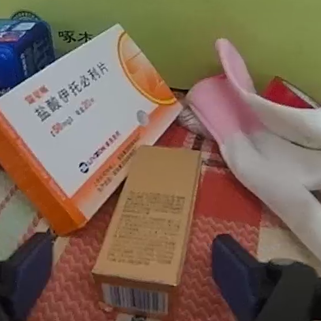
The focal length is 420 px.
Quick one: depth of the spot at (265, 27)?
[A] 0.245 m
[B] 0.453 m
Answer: [A]
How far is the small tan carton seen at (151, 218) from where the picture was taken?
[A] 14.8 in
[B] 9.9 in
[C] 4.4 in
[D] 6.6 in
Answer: [D]
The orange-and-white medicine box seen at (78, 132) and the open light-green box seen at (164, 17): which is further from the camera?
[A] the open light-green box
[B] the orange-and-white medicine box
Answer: [A]
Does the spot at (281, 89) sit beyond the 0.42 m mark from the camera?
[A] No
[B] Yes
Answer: [A]
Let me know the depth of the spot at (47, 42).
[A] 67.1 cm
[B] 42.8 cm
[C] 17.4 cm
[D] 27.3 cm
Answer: [D]
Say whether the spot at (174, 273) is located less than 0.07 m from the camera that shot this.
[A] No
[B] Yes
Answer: [A]
